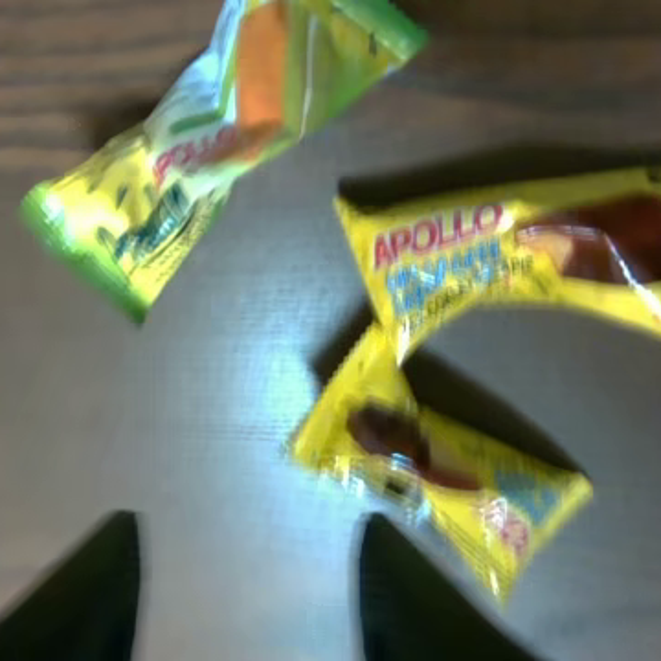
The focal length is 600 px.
1. Would the yellow Apollo cake packet located at (500, 498) remain out ahead of the end effector after it moves 4 centimeters forward? (yes/no)
yes
2. Does the yellow Apollo cake packet located at (500, 498) appear on the left or right relative to the tool tip? Reply in plain English.
right
